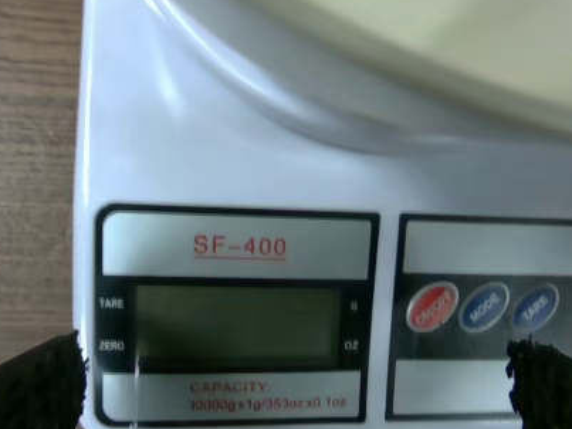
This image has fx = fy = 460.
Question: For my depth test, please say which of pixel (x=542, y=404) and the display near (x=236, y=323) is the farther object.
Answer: the display near (x=236, y=323)

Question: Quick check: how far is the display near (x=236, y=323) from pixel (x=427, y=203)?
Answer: 56 millimetres

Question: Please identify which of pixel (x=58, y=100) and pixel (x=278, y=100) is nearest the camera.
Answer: pixel (x=278, y=100)

